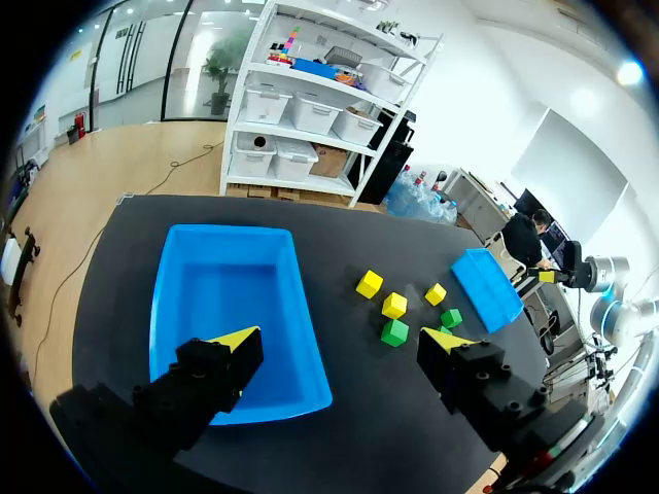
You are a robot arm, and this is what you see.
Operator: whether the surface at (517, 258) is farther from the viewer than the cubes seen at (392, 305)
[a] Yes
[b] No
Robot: [a] Yes
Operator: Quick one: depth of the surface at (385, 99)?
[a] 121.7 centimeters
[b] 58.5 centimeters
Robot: [a] 121.7 centimeters
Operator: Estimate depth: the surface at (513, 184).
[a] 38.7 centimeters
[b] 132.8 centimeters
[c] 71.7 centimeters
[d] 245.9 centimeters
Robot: [d] 245.9 centimeters
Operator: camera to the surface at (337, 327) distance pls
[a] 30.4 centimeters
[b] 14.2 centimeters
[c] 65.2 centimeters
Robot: [a] 30.4 centimeters
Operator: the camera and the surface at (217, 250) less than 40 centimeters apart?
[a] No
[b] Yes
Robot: [b] Yes
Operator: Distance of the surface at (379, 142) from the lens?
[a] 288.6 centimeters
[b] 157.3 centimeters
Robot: [b] 157.3 centimeters
